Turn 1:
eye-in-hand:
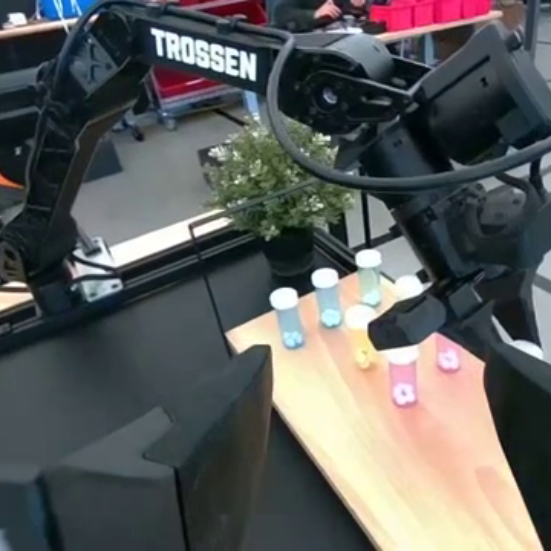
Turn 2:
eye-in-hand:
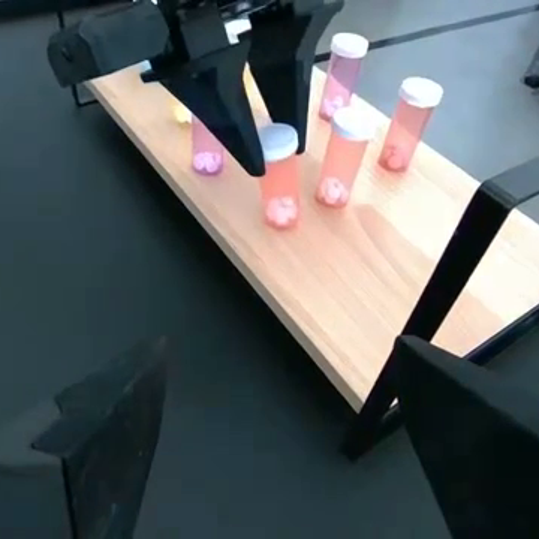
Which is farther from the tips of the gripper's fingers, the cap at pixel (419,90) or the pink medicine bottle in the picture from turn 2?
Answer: The pink medicine bottle
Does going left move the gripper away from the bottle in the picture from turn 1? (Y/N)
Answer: N
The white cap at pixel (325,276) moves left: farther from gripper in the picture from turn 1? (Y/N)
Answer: Y
